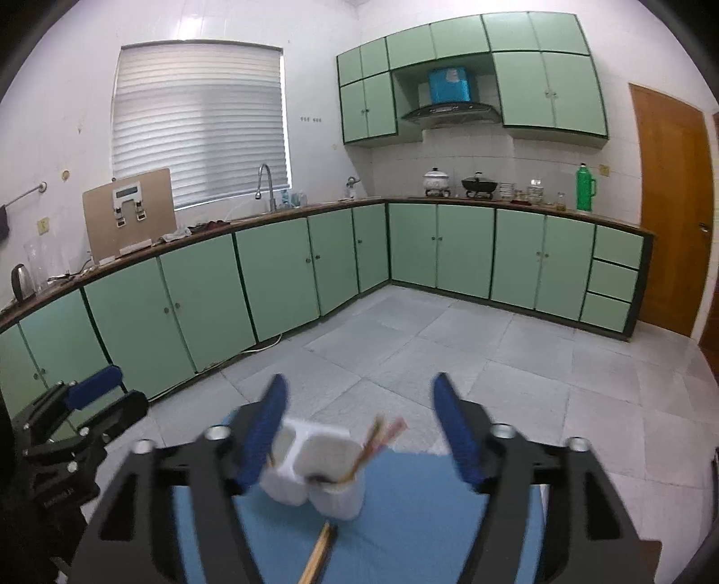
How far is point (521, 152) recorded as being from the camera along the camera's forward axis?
1.74 m

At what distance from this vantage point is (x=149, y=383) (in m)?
1.09

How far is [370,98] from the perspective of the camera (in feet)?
6.46

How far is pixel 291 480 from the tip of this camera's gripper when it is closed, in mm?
200

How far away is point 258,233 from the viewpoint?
142.6cm

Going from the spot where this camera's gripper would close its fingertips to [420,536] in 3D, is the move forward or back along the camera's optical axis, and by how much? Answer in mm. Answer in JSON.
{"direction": "forward", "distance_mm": 125}

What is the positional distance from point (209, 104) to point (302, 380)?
6.495ft

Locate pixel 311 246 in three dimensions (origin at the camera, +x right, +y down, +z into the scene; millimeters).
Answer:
(-306, -379, 1719)

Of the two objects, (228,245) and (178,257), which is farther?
(228,245)

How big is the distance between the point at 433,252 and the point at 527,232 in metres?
0.78

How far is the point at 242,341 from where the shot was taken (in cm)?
151.2

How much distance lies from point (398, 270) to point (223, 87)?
2.15 meters

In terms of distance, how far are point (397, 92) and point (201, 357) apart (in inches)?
98.51

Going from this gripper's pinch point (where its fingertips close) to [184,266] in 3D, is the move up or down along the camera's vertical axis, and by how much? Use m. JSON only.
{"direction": "up", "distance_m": 0.230}

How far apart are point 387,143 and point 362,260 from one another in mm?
1339

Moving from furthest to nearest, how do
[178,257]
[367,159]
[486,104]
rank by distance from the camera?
[367,159], [486,104], [178,257]

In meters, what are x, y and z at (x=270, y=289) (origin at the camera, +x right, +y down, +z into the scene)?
(-0.527, -0.094, 1.573)

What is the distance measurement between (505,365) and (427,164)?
1999mm

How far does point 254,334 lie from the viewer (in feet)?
5.14

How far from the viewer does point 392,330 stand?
1749 millimetres

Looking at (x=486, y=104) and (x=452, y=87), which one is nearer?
(x=486, y=104)

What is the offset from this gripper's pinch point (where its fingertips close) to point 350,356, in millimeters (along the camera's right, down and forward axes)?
(-51, 243, 1395)

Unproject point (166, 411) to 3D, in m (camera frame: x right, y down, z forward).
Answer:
(-0.996, 0.545, 1.096)

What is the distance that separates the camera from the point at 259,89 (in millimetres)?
1583

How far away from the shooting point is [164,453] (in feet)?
0.23

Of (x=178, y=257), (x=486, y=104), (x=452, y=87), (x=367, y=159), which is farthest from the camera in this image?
(x=367, y=159)

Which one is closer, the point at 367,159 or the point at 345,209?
the point at 345,209
